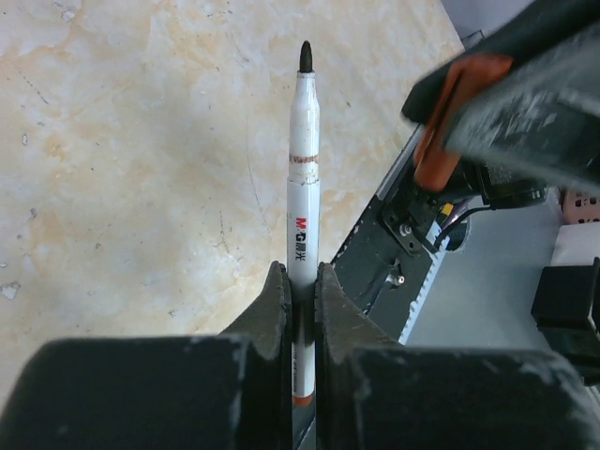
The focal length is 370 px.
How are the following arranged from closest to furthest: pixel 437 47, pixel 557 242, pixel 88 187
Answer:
pixel 88 187 < pixel 437 47 < pixel 557 242

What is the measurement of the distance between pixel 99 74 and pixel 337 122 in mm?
210

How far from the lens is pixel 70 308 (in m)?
0.213

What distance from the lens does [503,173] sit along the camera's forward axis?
33.0 cm

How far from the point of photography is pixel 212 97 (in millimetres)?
283

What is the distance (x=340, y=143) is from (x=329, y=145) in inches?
0.62

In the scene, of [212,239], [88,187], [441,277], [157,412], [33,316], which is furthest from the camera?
[441,277]

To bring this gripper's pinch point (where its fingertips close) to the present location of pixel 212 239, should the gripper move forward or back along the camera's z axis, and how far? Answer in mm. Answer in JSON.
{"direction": "forward", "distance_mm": 122}

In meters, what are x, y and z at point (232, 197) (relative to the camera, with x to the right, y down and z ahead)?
(-0.056, -0.022, 0.285)

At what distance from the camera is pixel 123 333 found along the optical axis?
22.9cm

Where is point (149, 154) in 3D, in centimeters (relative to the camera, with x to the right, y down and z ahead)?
(-10.6, -4.9, 25.0)

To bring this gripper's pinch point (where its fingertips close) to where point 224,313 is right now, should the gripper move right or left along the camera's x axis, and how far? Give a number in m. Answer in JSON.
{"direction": "left", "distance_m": 0.060}

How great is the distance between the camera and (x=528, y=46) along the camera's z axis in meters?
0.108

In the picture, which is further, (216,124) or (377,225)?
(377,225)

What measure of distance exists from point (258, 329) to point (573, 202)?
80.9 centimetres

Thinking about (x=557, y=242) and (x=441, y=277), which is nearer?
(x=441, y=277)

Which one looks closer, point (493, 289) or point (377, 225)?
point (377, 225)

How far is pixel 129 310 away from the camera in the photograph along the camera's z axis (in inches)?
9.14

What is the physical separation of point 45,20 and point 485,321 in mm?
545

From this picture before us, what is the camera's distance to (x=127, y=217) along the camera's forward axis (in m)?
0.237

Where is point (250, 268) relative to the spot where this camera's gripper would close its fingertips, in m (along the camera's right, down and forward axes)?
(-0.043, 0.015, 0.139)

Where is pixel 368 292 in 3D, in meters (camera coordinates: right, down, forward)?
(0.063, 0.065, 0.361)

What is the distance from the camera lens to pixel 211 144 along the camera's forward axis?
27.8 cm

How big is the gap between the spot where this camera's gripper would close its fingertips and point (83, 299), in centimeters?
15.2

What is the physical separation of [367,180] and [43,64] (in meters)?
0.281

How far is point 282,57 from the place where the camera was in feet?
1.081

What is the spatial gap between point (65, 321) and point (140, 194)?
0.289 feet
